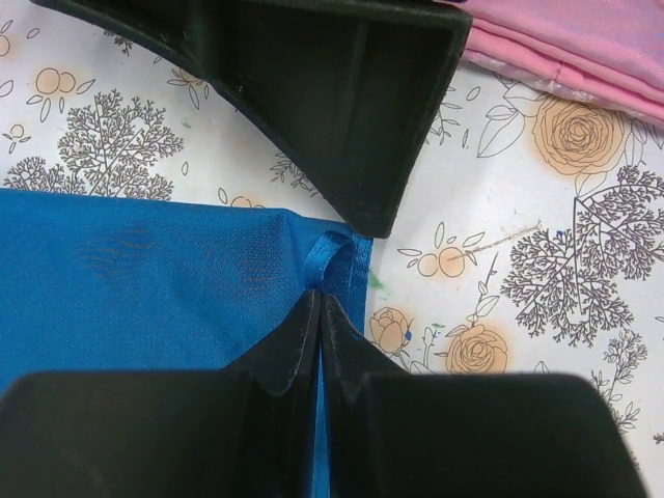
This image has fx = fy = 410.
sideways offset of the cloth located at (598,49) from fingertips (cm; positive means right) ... 10.4
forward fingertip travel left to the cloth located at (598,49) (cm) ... 7.5
